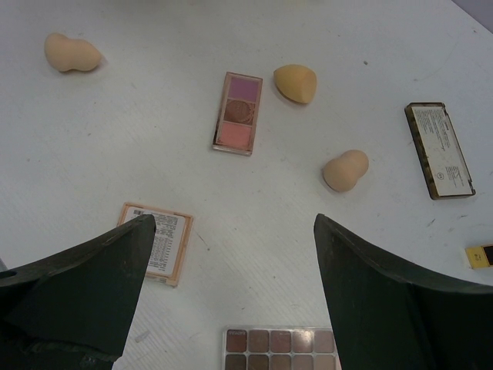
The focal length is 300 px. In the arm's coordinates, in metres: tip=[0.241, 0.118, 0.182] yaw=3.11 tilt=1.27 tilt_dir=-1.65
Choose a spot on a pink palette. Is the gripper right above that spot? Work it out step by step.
Pink palette: pixel (236, 121)
Spot straight below the gripper: (218, 266)
Offset right in the picture ≈ 0.014 m
Offset up in the picture ≈ 0.166 m
Picture right, in the arm's axes = (cos(yaw), sin(yaw)) = (cos(3.11), sin(3.11)) = (-1.000, 0.032)
Picture up, in the arm's axes = (-sin(yaw), cos(yaw)) = (-0.032, -1.000)
Move = offset right × picture right + offset up × picture up = 0.014 × (-1.000, 0.032) + 0.166 × (-0.032, -1.000) = (-0.019, -0.166) m
New position = tip + move = (0.241, 0.118) + (-0.019, -0.166) = (0.222, -0.048) m
Length of the move = √((-0.019)² + (-0.166)²) = 0.167 m
Lined up (within 0.02 m)? 0.167 ≥ 0.02, so no
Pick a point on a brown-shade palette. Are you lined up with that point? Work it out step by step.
Brown-shade palette: pixel (252, 348)
Spot straight below the gripper: (218, 266)
Offset right in the picture ≈ 0.033 m
Offset up in the picture ≈ -0.074 m
Picture right, in the arm's axes = (cos(yaw), sin(yaw)) = (cos(3.11), sin(3.11)) = (-1.000, 0.032)
Picture up, in the arm's axes = (-sin(yaw), cos(yaw)) = (-0.032, -1.000)
Move = offset right × picture right + offset up × picture up = 0.033 × (-1.000, 0.032) + (-0.074) × (-0.032, -1.000) = (-0.031, 0.075) m
New position = tip + move = (0.241, 0.118) + (-0.031, 0.075) = (0.210, 0.193) m
Length of the move = √((-0.031)² + 0.075²) = 0.081 m
Lined up (within 0.02 m)? 0.081 ≥ 0.02, so no
